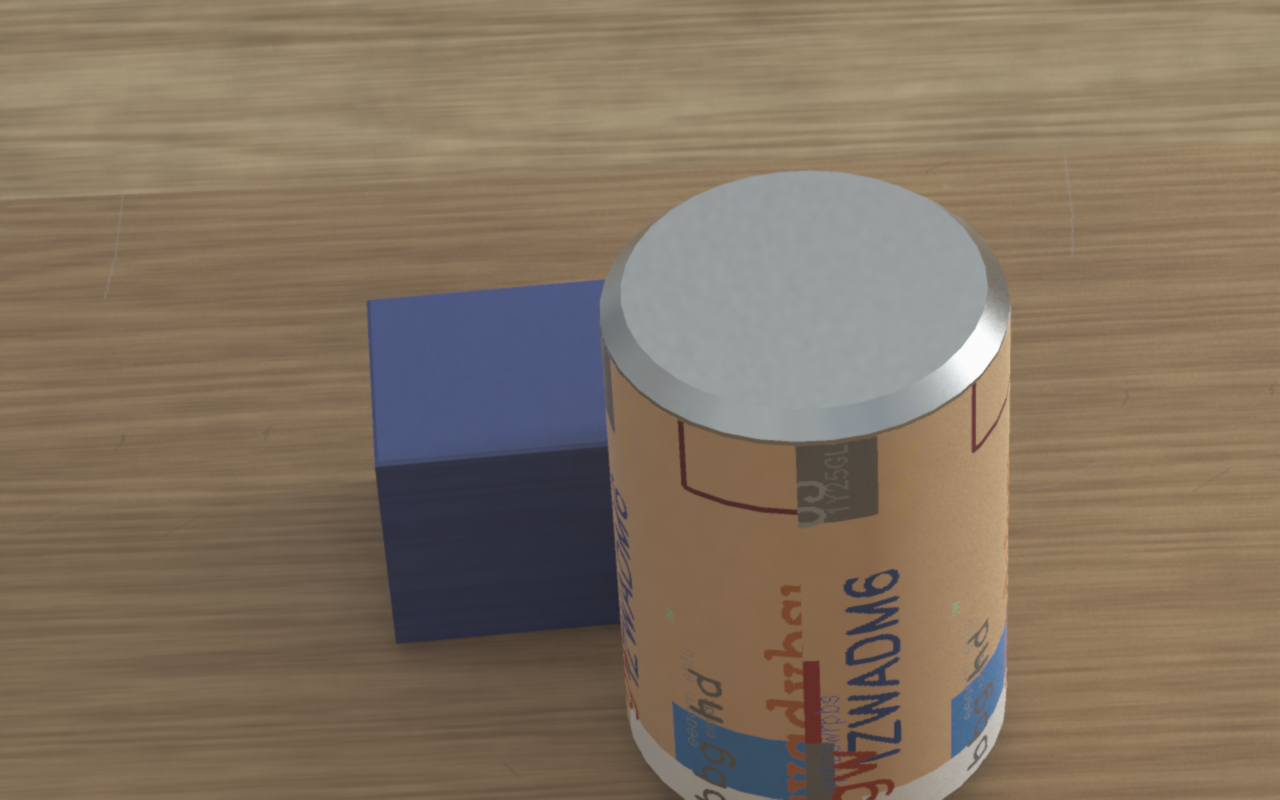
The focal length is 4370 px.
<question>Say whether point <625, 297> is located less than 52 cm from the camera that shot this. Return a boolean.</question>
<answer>False</answer>
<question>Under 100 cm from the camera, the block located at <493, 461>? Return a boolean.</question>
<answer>True</answer>
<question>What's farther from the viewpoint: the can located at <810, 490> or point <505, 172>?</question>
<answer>point <505, 172></answer>
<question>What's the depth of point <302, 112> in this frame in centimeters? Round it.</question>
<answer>212</answer>
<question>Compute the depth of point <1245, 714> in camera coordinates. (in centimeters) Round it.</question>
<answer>85</answer>
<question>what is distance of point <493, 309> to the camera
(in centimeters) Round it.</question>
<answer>88</answer>
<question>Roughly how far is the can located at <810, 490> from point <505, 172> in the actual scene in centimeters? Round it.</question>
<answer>132</answer>
